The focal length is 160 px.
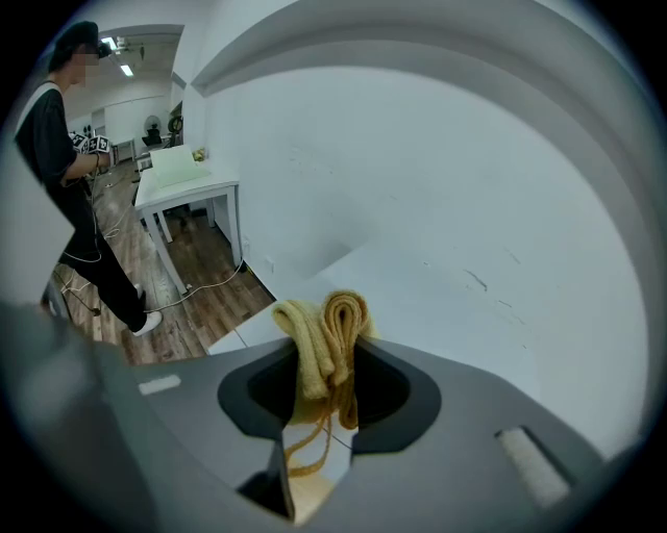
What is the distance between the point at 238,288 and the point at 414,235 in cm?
129.0

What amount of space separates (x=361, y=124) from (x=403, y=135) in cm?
12.0

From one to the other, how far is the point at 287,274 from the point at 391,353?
83.3 centimetres

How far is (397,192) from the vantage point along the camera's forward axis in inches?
13.86

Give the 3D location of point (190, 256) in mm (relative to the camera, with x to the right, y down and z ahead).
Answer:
(-1409, -65, 1236)

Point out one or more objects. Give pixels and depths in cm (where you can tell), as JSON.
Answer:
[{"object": "white table", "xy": [188, 183]}, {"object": "person", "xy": [74, 168]}, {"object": "cloth", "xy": [327, 331], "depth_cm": 8.6}]

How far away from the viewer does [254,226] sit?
2.943 ft

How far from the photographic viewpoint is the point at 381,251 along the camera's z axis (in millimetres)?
249

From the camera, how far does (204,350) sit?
0.815 meters

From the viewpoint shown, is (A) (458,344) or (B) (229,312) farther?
(B) (229,312)

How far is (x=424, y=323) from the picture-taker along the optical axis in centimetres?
17.1

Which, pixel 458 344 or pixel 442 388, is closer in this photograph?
pixel 442 388

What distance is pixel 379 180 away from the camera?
1.202 feet

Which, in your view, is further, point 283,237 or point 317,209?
point 283,237

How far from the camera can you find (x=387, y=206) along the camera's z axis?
1.257 ft

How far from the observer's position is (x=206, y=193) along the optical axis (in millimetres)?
748

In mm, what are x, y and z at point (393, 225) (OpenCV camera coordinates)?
(158, -100, 393)

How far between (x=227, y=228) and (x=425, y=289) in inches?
63.78
